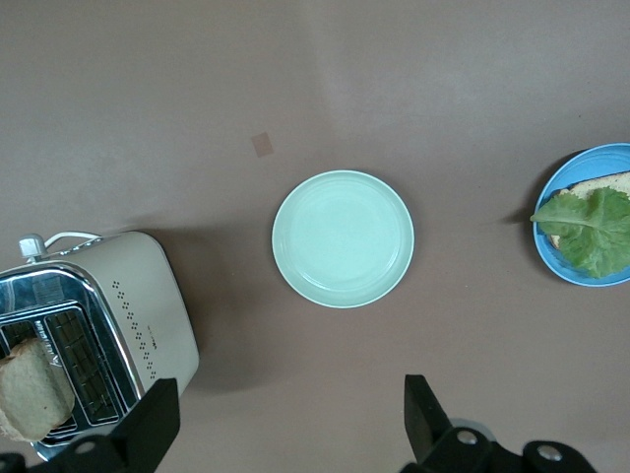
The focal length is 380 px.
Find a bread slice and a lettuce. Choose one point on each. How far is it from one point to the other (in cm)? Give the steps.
Bread slice: pixel (35, 389), depth ~ 41.3 cm
Lettuce: pixel (592, 226), depth ~ 50.2 cm
Offset in the image plane ~ 69.6 cm
Depth offset = 50.2 - 41.3 = 8.9 cm
Total distance = sqrt(offset in the image plane**2 + depth offset**2) = sqrt(69.6**2 + 8.9**2) = 70.2 cm
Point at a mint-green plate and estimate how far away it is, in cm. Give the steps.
Pixel: (342, 238)
Edge pixels: (294, 190), (392, 288)
Apparent span = sqrt((392 - 294)**2 + (288 - 190)**2) = 139 px
Physical span ~ 19.9 cm
Distance = focal length * physical span / apparent span = 380 * 19.9 / 139 = 54.4 cm
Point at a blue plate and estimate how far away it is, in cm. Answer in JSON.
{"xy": [604, 160], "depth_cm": 51.2}
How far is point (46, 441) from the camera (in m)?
0.444
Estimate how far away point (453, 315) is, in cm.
58.0
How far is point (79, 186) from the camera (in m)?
0.556
